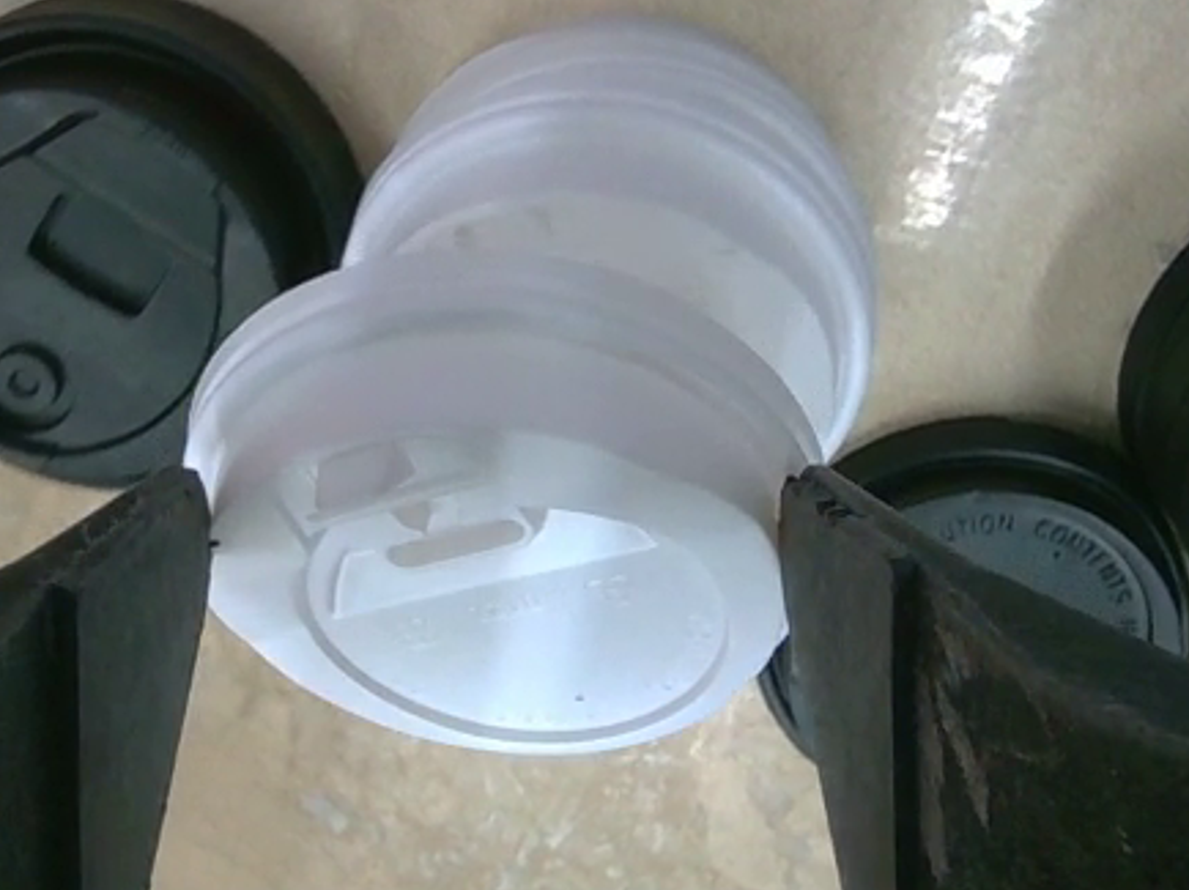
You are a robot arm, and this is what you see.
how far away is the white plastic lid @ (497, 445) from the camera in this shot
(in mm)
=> about 133 mm
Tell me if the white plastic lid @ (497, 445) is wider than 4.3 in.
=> nope
